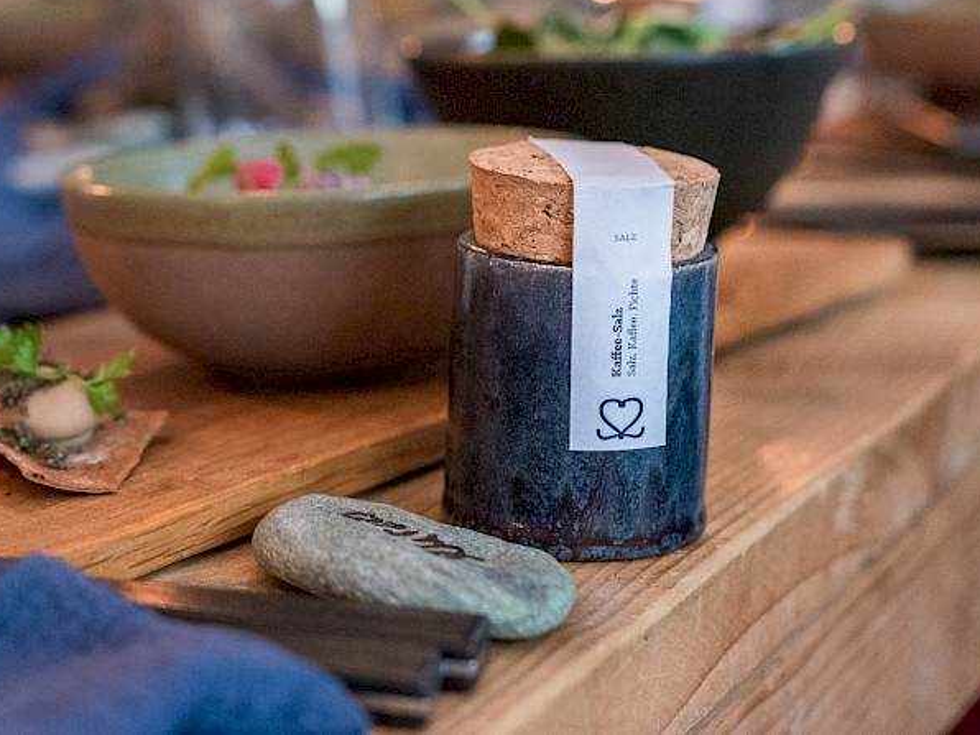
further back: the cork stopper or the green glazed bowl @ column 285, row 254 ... green glazed bowl
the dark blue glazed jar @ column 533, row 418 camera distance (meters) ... 0.656
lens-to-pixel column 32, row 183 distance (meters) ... 1.269
